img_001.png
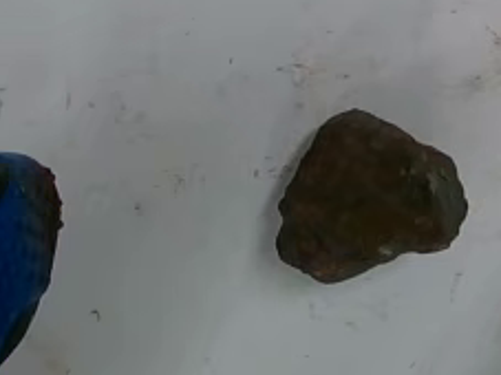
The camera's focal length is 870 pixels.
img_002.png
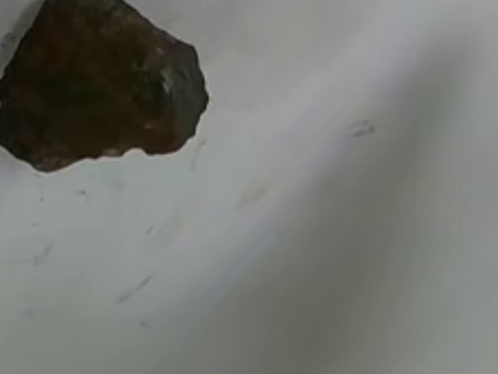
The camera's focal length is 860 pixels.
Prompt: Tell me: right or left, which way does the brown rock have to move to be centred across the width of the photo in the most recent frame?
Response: right

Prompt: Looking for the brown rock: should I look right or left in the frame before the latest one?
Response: right

